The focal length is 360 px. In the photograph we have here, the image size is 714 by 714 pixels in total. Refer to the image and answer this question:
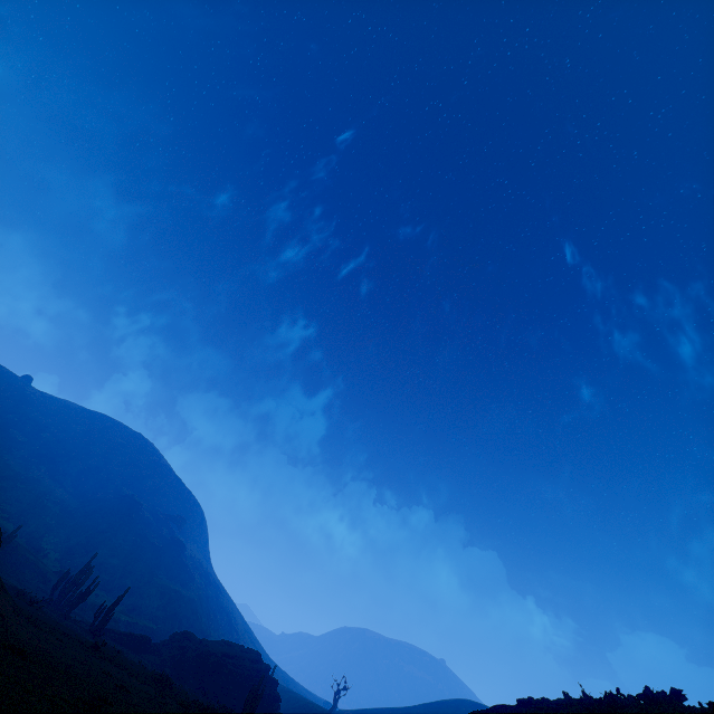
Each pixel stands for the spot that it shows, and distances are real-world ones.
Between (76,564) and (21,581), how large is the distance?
75.3 ft

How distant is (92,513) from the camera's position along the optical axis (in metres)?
77.4

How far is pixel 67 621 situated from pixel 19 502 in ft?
176

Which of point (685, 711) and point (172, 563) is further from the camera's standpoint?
point (172, 563)

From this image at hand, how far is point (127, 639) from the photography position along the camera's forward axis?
36.4 meters

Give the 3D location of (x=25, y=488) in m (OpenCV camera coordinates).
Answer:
(-65.00, 25.95, 70.11)

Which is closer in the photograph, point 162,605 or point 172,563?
point 162,605

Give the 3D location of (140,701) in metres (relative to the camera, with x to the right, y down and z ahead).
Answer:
(-7.40, 11.78, 12.23)

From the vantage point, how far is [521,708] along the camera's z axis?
1245 cm

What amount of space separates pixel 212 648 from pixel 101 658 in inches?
1005

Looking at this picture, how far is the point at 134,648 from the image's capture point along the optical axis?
1428 inches

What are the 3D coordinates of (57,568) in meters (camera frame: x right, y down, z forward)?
(-49.71, 35.18, 59.43)

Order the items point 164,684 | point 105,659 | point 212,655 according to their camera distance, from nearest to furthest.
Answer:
1. point 105,659
2. point 164,684
3. point 212,655

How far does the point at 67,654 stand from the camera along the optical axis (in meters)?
13.7

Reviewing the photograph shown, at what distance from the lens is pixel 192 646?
3919 centimetres

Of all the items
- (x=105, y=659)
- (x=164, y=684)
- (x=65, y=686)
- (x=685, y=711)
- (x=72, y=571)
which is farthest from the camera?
(x=72, y=571)

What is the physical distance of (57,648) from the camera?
13.7 meters

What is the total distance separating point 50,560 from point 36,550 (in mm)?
2923

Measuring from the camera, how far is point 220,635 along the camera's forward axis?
75632mm

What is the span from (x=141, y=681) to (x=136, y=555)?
69942 millimetres

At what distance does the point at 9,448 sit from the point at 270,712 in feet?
259

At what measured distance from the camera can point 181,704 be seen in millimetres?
17033

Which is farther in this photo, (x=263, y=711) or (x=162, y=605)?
(x=162, y=605)
